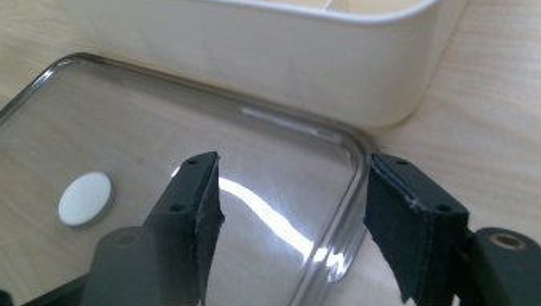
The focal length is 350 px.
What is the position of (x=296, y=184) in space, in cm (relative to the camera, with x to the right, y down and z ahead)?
(1.3, 1.7, 18.4)

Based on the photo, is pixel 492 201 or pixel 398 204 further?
pixel 492 201

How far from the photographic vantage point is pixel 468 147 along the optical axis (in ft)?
0.574

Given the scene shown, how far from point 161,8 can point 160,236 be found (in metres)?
0.156

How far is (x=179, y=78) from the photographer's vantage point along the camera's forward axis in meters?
0.253

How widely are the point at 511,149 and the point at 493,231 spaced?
0.124m

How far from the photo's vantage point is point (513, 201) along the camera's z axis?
155 mm

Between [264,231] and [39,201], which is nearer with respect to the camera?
[264,231]

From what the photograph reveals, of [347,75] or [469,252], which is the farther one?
[347,75]

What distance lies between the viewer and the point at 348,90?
0.170 meters

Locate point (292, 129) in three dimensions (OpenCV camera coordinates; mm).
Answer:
(13, -14, 205)

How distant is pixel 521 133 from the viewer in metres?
0.173

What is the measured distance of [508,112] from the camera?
181 millimetres

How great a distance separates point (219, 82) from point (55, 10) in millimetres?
279

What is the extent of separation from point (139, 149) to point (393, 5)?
175 mm

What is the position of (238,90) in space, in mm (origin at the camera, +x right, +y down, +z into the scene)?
(-21, -41, 226)

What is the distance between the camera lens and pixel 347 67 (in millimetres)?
157

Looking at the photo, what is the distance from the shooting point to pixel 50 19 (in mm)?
370

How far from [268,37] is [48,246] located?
0.173 m

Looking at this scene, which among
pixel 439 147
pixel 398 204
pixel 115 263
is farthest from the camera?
pixel 439 147

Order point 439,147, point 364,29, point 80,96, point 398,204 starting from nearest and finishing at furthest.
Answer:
point 398,204, point 364,29, point 439,147, point 80,96

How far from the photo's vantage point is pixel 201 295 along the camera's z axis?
7.7cm

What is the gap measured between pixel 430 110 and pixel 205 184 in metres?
0.153
